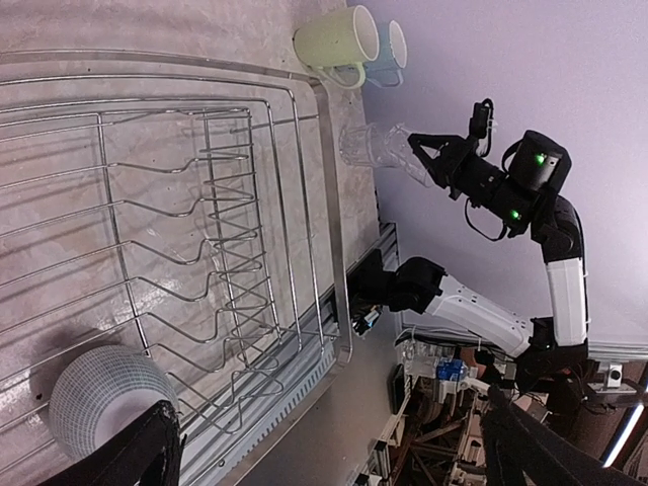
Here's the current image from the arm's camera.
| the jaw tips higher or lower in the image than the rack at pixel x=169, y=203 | Lower. |
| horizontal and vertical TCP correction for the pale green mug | 1 in right, 6 in up. |
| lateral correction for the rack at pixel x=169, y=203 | Left. |
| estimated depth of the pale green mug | 16 in. |
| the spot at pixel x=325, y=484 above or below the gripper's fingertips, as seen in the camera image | Below. |
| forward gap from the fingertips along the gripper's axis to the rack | 9 in. |
